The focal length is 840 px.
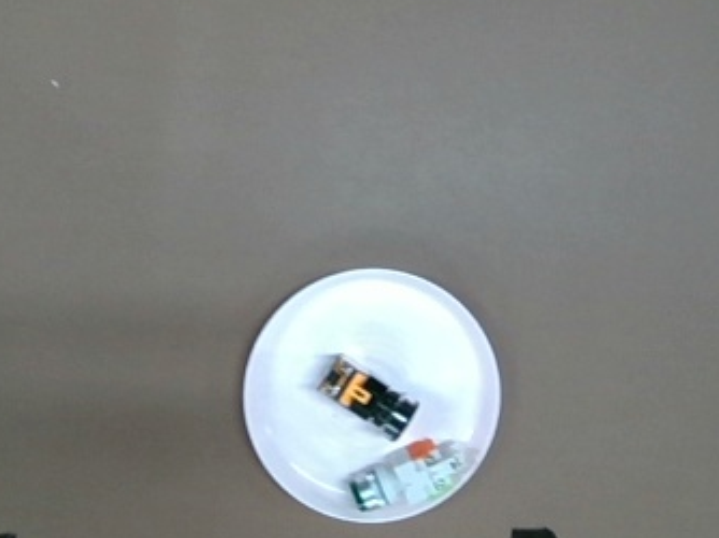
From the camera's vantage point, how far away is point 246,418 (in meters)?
0.61

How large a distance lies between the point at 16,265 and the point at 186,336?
0.13m

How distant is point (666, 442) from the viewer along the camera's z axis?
64.4cm

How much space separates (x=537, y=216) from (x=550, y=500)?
0.21m

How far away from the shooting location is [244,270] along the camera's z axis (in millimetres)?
609

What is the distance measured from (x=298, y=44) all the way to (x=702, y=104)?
1.003 ft

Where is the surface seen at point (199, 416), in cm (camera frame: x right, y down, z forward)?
(-11.8, 10.8, 61.2)

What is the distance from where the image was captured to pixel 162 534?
0.61 meters

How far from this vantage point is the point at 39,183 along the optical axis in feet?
1.94

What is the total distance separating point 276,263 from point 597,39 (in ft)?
0.95

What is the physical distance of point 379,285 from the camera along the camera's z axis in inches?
23.95

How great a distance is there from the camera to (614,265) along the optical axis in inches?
24.89

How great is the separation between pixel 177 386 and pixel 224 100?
0.697 feet

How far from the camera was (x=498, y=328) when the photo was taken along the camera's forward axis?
0.63m

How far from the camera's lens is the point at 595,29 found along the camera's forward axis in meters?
0.62

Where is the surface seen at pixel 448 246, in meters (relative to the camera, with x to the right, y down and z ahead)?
(0.065, -0.017, 0.621)

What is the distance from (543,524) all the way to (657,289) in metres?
0.20

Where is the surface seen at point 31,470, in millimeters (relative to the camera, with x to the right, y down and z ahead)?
(-241, 148, 603)
